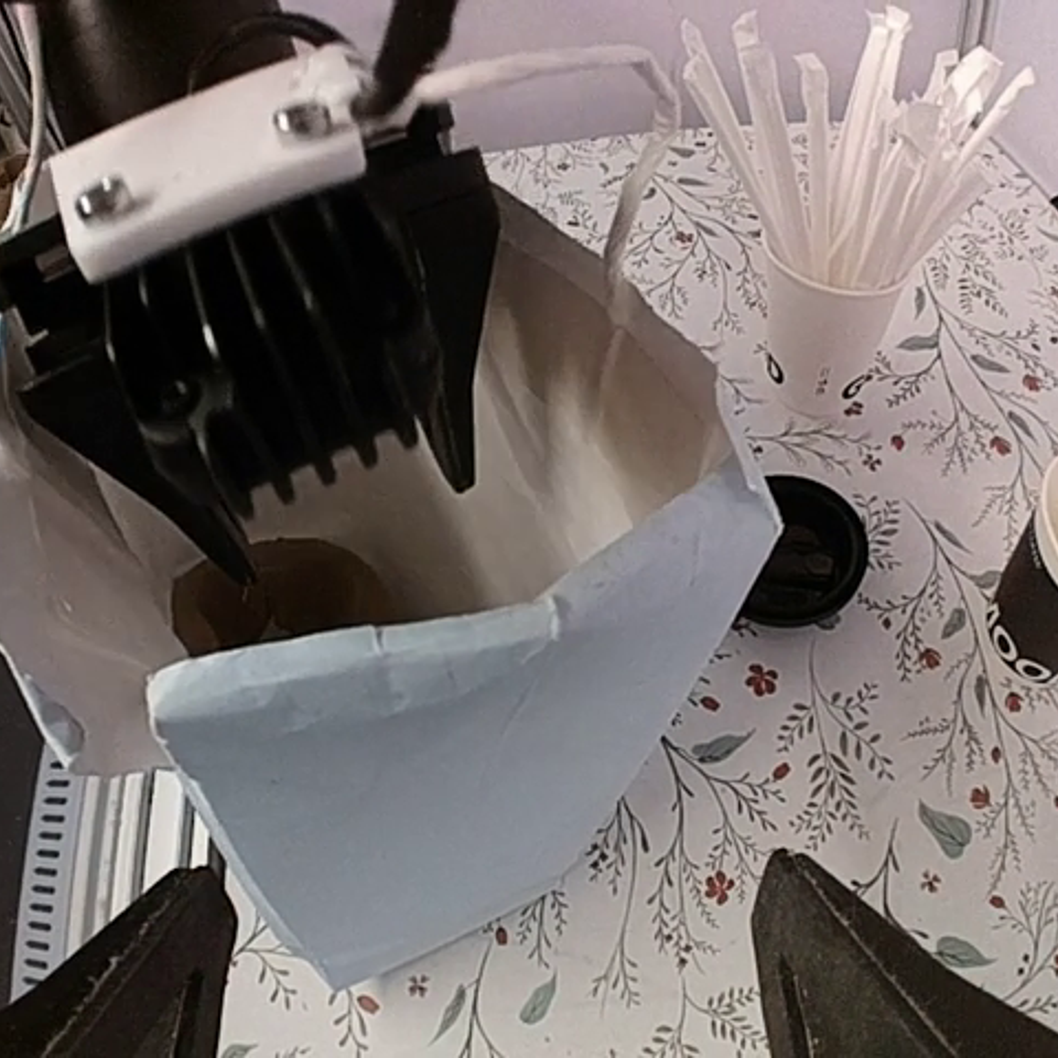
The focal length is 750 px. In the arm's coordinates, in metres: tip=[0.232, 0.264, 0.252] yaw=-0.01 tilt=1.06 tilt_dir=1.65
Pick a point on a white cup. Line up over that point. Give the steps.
White cup: pixel (823, 329)
Spot straight below the gripper: (576, 959)
Gap right in the picture ≈ 0.163 m
Gap up in the picture ≈ 0.285 m
Picture right, in the arm's axes = (cos(yaw), sin(yaw)) = (cos(-0.01), sin(-0.01)) = (1.000, -0.010)
Picture up, in the arm's axes = (-sin(yaw), cos(yaw)) = (0.010, 1.000)
Move = gap right × picture right + gap up × picture up = 0.163 × (1.000, -0.010) + 0.285 × (0.010, 1.000) = (0.166, 0.283) m
Target = tip + move = (0.232, 0.264) + (0.166, 0.283) = (0.398, 0.547) m
Length of the move = √(0.166² + 0.283²) = 0.328 m
Lined up before moving (within 0.02 m)? 0.328 ≥ 0.02, so no
